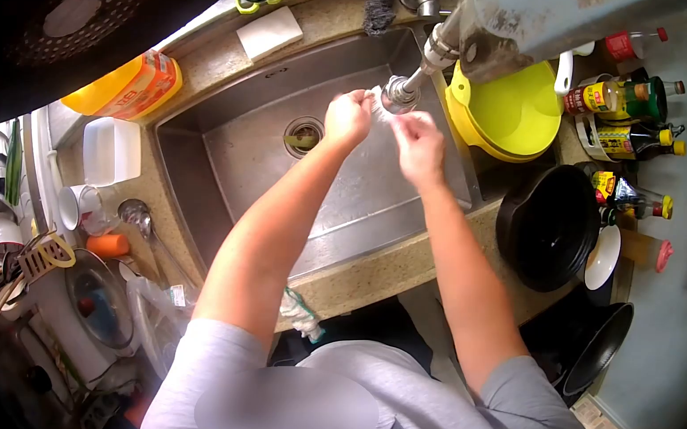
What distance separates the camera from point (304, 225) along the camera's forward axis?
353 mm

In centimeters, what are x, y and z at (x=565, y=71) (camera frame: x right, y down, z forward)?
(37.5, -23.5, 29.7)

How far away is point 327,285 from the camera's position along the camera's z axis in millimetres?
497

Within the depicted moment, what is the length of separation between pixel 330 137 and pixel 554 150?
0.51 m

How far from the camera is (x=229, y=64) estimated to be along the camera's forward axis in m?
0.40

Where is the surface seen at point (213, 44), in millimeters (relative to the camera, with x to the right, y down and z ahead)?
(-252, -309, 394)

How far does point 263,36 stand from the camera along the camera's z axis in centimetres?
37.6

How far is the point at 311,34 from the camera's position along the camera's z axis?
1.324ft

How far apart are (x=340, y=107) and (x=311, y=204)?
179mm

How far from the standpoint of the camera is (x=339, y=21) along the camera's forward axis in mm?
399

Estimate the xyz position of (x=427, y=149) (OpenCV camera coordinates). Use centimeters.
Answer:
(11.7, -9.1, 36.3)

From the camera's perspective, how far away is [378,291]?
50.3cm

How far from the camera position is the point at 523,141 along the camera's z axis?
45.1cm

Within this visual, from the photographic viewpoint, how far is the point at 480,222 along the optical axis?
1.598ft

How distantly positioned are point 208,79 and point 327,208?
43.2 centimetres

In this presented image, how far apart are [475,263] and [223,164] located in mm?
622

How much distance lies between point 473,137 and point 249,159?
525 mm

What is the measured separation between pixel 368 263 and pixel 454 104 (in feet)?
1.07
